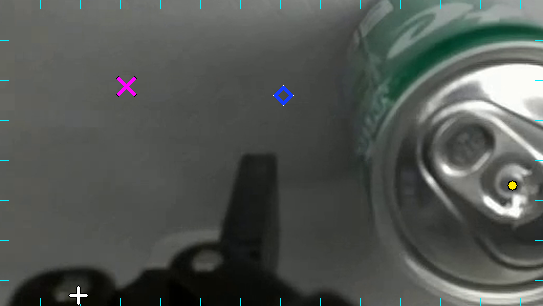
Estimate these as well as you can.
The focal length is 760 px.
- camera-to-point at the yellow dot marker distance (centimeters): 14
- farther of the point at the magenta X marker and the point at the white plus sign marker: point at the magenta X marker
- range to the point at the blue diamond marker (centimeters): 24
